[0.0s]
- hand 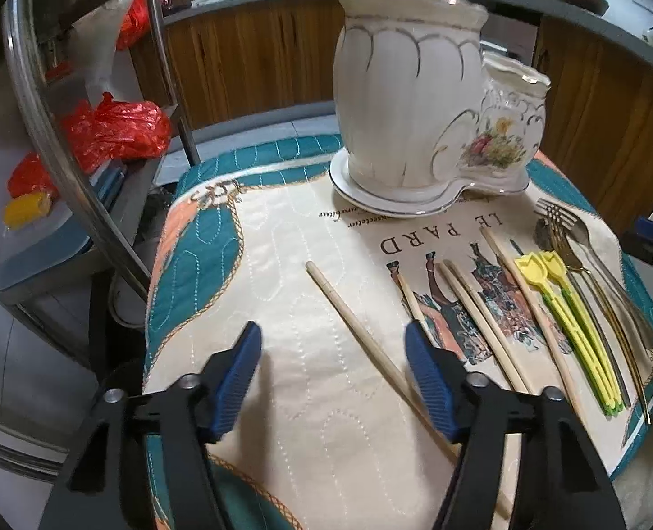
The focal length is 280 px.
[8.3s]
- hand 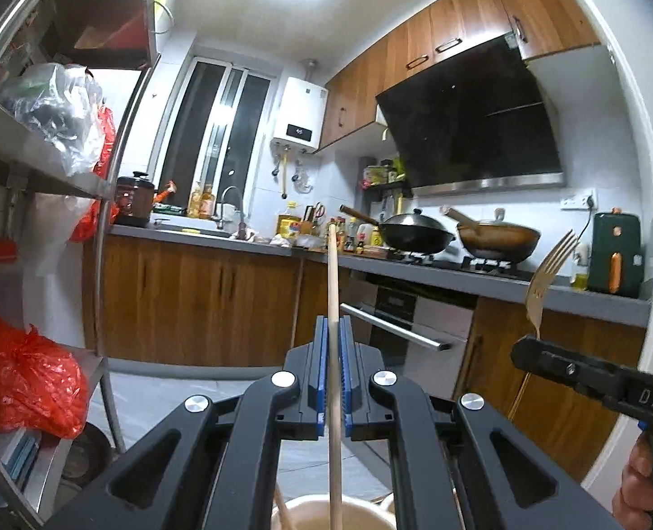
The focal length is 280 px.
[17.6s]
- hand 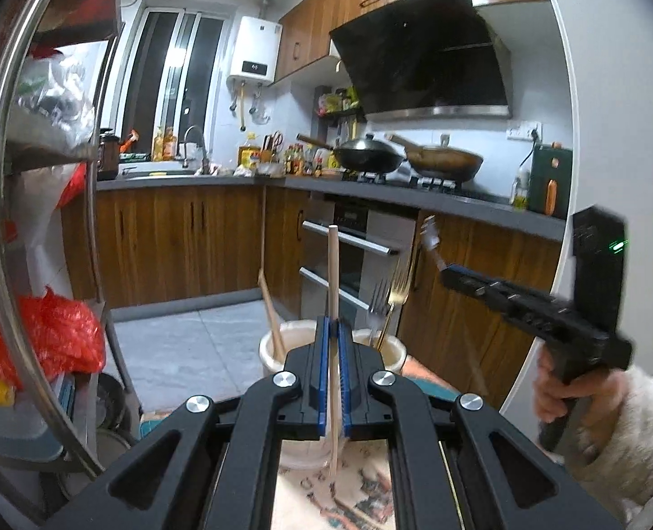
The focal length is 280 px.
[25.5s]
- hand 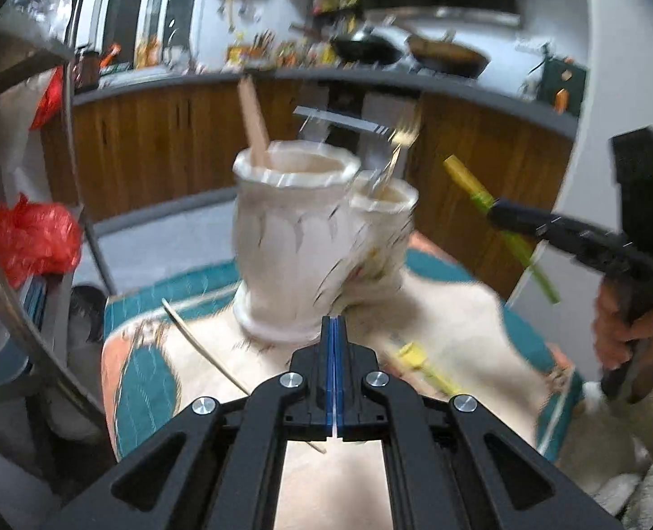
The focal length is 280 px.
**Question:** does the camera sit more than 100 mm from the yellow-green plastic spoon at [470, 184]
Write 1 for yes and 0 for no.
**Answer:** 1

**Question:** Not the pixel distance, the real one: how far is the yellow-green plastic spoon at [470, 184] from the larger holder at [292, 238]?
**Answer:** 133 mm

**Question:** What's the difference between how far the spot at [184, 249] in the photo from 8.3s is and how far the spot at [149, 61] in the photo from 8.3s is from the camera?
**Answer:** 783 mm

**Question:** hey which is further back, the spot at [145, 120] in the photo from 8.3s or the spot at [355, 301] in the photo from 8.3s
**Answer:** the spot at [145, 120] in the photo from 8.3s

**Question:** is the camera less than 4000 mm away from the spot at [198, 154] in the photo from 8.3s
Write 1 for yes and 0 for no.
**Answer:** 1

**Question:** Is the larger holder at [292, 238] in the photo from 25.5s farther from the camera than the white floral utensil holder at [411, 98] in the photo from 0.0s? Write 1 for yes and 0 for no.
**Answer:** 1

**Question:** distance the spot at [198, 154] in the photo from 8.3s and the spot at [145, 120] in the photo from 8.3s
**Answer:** 528 mm

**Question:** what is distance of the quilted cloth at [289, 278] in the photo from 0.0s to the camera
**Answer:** 167 mm

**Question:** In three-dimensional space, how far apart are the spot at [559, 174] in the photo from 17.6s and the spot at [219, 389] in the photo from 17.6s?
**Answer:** 1482 mm

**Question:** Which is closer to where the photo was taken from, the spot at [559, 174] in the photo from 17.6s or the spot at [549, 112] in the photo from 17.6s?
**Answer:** the spot at [559, 174] in the photo from 17.6s

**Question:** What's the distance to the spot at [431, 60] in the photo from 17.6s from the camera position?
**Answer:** 933 mm

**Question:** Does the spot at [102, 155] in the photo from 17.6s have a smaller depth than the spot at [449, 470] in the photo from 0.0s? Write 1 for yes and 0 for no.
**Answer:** 0

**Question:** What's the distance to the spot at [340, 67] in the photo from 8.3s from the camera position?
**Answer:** 1842 mm

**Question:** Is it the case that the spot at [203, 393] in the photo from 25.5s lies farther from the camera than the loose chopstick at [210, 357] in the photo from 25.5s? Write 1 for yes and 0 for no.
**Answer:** 0

